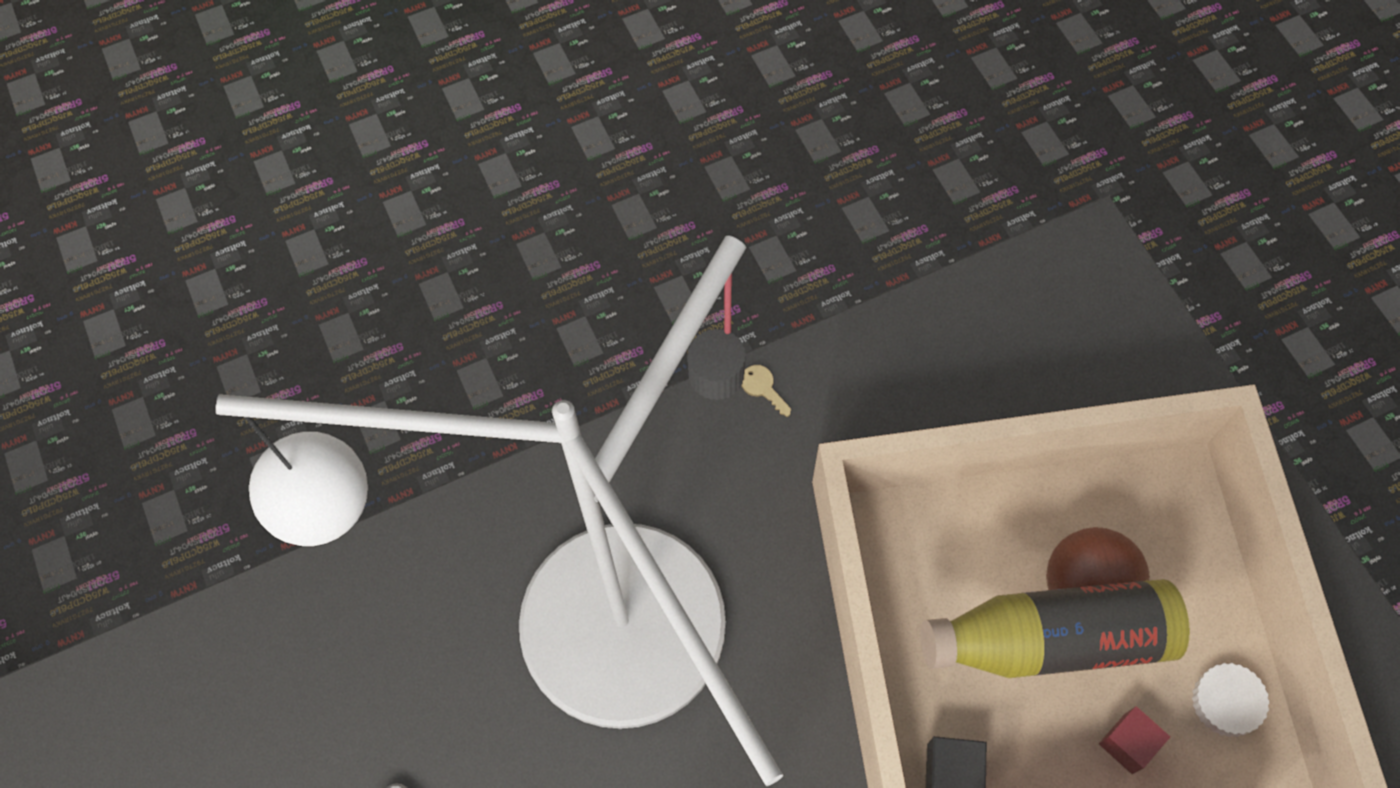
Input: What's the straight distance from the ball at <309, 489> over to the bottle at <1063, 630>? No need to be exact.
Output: They're about 454 mm apart.
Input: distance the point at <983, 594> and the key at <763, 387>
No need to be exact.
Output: Around 217 mm.
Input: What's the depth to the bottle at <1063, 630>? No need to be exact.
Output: Somewhere near 832 mm.
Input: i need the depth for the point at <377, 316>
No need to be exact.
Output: Approximately 1998 mm.
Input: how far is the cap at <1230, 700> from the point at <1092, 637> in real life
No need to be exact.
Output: Looks like 145 mm.
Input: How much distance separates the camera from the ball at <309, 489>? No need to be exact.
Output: About 659 mm from the camera.
